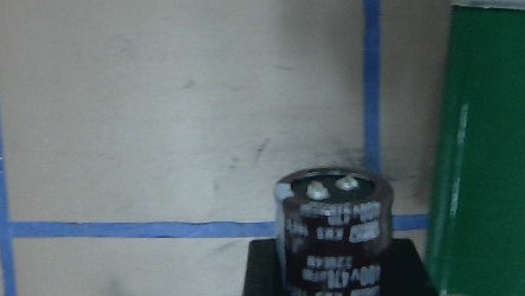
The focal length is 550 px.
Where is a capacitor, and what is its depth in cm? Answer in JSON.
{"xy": [335, 211], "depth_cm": 13.6}
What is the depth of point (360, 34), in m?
0.334
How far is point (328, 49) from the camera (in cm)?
33.6
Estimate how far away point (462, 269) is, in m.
0.280
